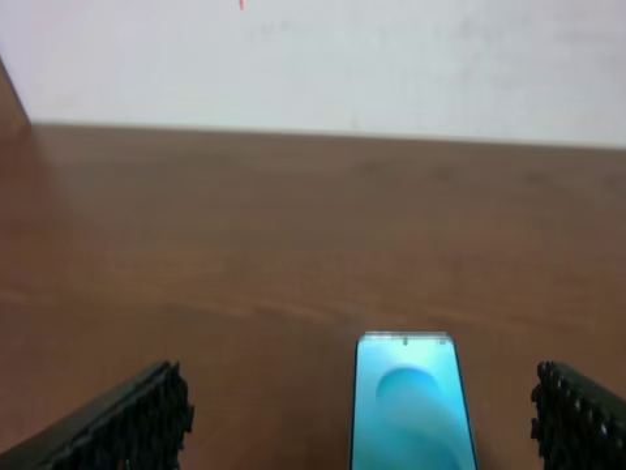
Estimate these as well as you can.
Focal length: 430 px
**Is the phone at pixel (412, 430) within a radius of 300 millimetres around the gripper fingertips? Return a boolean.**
True

